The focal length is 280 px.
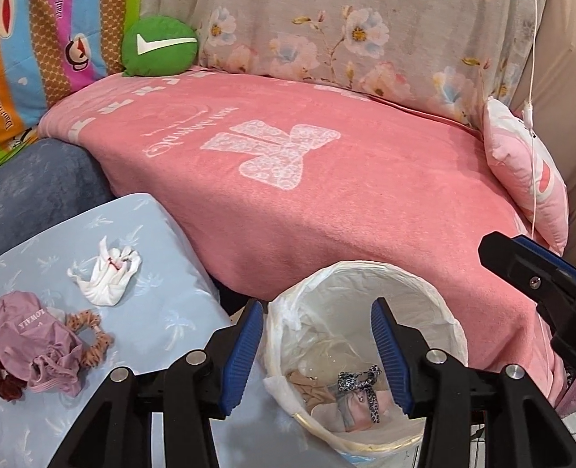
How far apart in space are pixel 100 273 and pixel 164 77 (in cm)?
90.5

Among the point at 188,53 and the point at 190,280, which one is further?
the point at 188,53

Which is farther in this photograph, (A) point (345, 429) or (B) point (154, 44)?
(B) point (154, 44)

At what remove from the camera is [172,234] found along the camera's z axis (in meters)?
0.403

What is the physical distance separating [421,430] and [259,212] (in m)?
0.364

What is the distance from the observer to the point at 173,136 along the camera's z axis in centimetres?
52.4

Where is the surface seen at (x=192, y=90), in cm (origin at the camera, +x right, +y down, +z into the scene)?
(-31.8, -45.5, 76.2)

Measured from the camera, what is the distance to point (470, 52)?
57.2 cm

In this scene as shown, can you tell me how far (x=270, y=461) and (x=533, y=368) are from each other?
576mm

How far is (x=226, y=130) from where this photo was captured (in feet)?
1.827

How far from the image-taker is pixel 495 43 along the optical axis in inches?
19.33

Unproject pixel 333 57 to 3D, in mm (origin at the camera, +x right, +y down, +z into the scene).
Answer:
(141, -610, 802)

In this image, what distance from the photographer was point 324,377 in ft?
1.402

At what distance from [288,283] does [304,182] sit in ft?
0.574

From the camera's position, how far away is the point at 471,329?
35.7 centimetres

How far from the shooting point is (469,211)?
44.1cm

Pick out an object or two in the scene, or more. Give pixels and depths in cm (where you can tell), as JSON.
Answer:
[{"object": "pink cloth", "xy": [30, 338]}, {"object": "pink blanket", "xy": [335, 192], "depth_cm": 43.8}, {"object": "light-blue cushion", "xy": [168, 326], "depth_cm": 28.9}, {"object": "pink pillow", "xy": [526, 178], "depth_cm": 43.7}, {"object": "green cushion", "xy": [160, 46], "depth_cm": 86.1}, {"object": "leopard-print strip", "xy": [363, 381], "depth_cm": 40.0}]

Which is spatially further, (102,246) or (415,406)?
(102,246)
